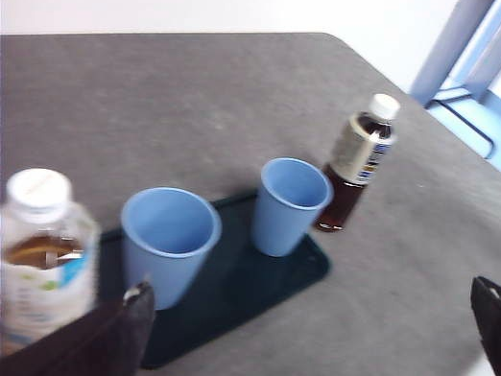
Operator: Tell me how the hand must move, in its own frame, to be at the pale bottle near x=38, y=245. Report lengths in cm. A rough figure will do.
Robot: The fingertips will meet the pale bottle near x=38, y=245 after a gripper-frame move of 17 cm to the left, 6 cm down and 13 cm forward.
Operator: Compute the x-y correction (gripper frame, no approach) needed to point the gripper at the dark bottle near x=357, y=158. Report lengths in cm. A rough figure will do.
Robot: It's 5 cm to the right and 8 cm down in the gripper's frame.
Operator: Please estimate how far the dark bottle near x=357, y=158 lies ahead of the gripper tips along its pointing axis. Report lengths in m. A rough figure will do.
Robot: Roughly 0.41 m ahead of the tips.
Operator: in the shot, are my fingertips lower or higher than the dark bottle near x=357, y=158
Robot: In the shot, the fingertips appear lower than the dark bottle near x=357, y=158.
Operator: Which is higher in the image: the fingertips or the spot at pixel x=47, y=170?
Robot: In the image, the spot at pixel x=47, y=170 appears higher than the fingertips.
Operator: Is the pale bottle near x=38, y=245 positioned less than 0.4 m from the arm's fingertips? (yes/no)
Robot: Yes.
